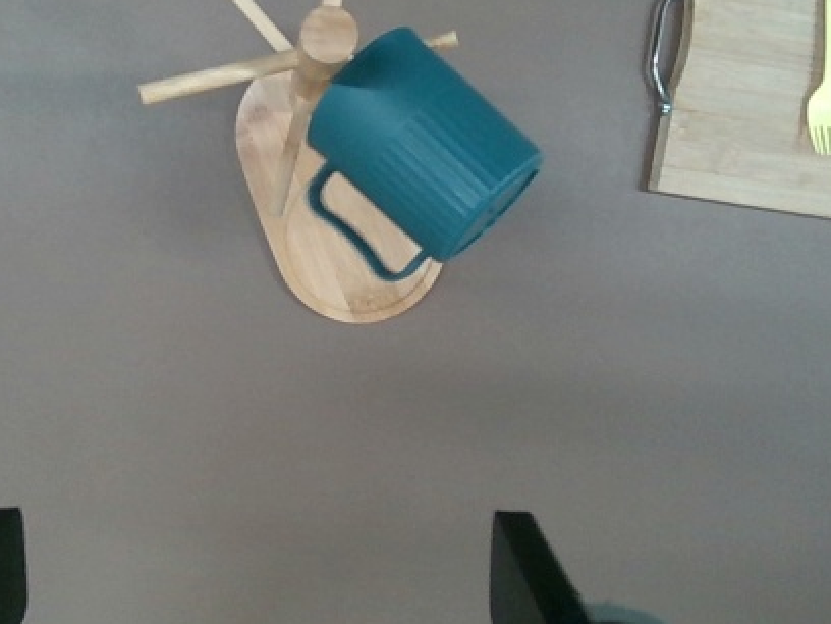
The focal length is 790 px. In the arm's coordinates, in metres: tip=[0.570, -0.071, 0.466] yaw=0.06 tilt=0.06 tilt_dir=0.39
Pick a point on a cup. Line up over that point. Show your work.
Cup: pixel (436, 151)
Going straight down, the gripper lands at: (265, 296)
Gap right in the image ≈ 0.085 m
Gap up in the image ≈ 0.097 m
Image right, in the arm's axes = (cos(yaw), sin(yaw)) = (cos(0.06), sin(0.06)) = (0.998, 0.060)
Image up, in the arm's axes = (-sin(yaw), cos(yaw)) = (-0.060, 0.998)
Move = gap right · image right + gap up · image up = 0.085 · (0.998, 0.060) + 0.097 · (-0.060, 0.998) = (0.079, 0.102) m
New position = tip + move = (0.570, -0.071) + (0.079, 0.102) = (0.649, 0.031) m
Length of the move = √(0.079² + 0.102²) = 0.129 m
Lined up to begin with (within 0.02 m)? 0.129 ≥ 0.02, so no
